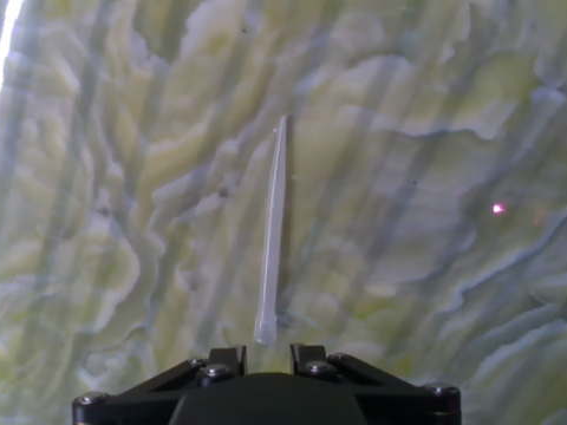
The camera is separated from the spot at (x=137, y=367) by 38.9 cm.
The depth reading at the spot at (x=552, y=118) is 28.8 cm.
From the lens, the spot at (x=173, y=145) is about 32.4 cm away.
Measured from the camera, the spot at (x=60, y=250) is 36.2 cm away.
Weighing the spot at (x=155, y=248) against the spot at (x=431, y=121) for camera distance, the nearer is the spot at (x=431, y=121).
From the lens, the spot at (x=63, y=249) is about 36.1 cm away.
